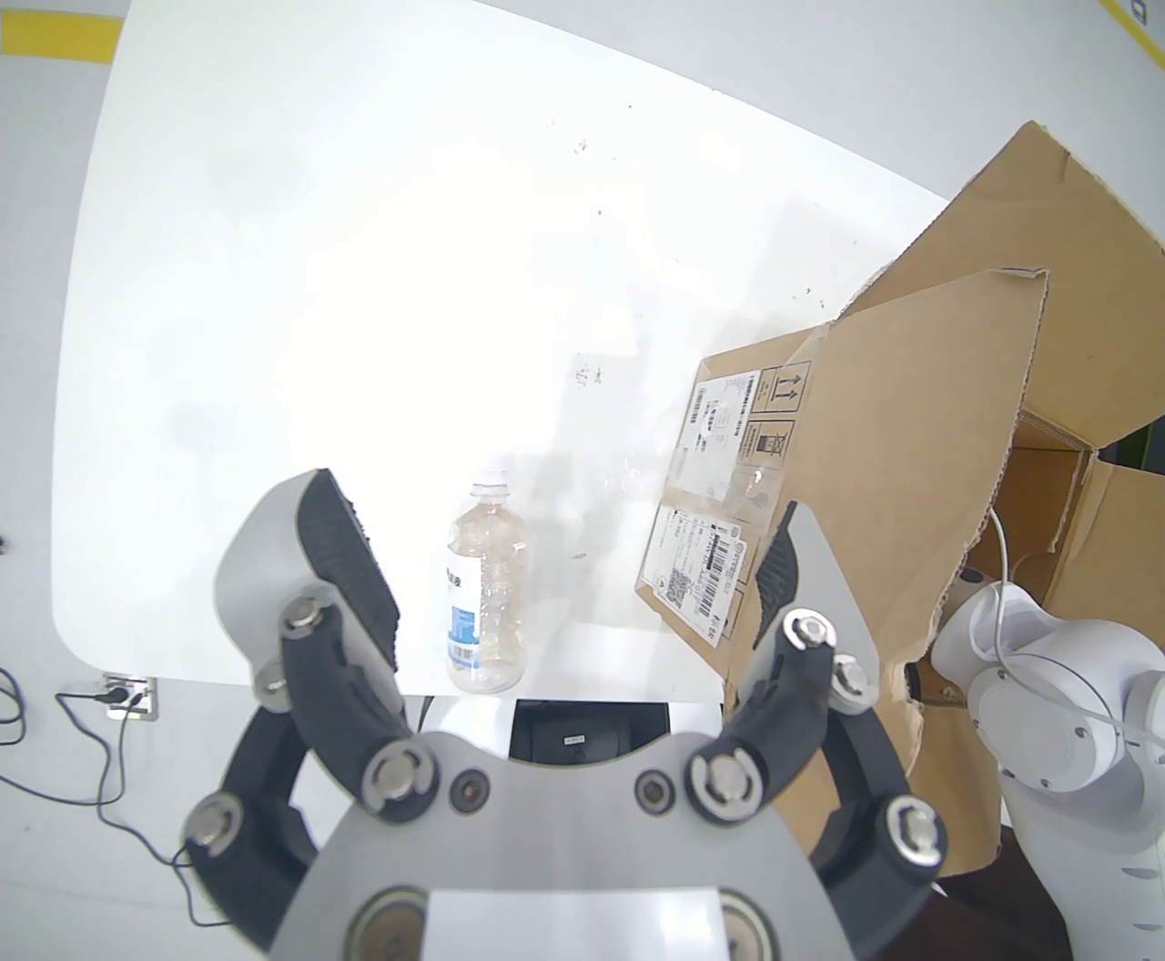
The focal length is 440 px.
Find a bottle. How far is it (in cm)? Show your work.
Pixel: (487, 541)
Edge pixels: (486, 470), (486, 692)
Apparent size = 692 - 470 = 222 px
True size ~ 18.3 cm
Depth = focal length * true size / apparent size = 440 * 18.3 / 222 = 36.3 cm
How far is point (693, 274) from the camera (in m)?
0.401
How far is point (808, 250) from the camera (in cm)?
42.3
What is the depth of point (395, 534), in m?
0.370
